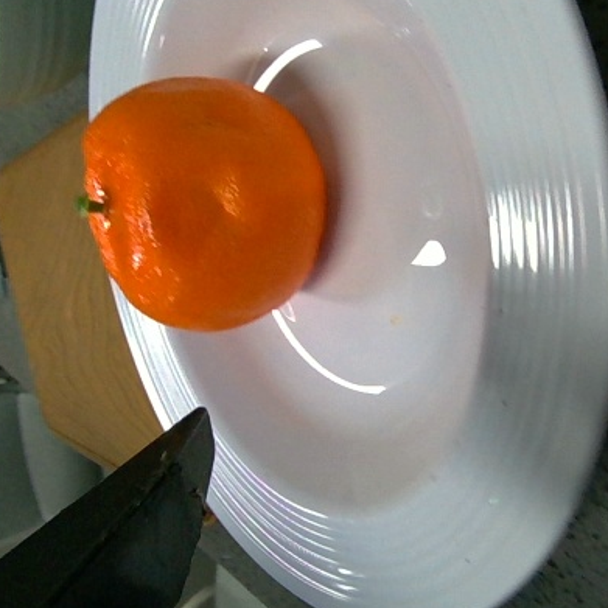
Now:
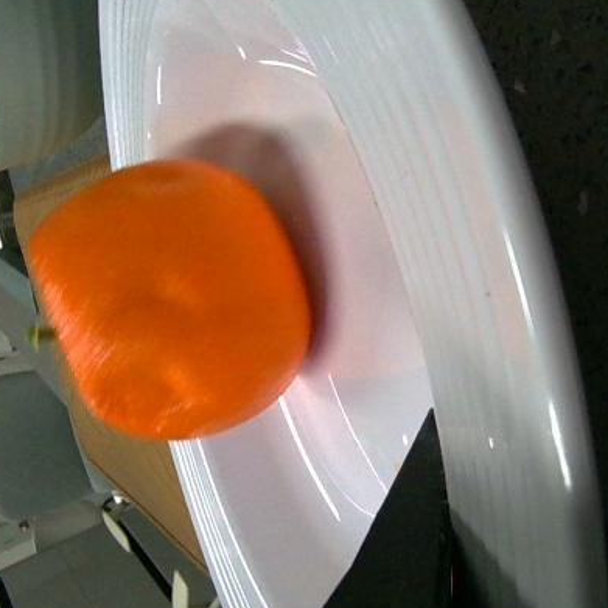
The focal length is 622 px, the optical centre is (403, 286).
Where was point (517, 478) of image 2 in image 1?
on the gripper
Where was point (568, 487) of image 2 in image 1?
on the gripper
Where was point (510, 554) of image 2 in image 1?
on the gripper
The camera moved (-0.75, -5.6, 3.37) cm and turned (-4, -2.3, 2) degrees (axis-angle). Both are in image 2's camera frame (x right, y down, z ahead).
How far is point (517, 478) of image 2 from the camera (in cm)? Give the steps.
In image 1: it moves with the camera, so can't triangulate
Estimated depth ≈ 6.2 cm
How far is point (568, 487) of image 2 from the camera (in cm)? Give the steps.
In image 1: it moves with the camera, so can't triangulate
Estimated depth ≈ 5.7 cm
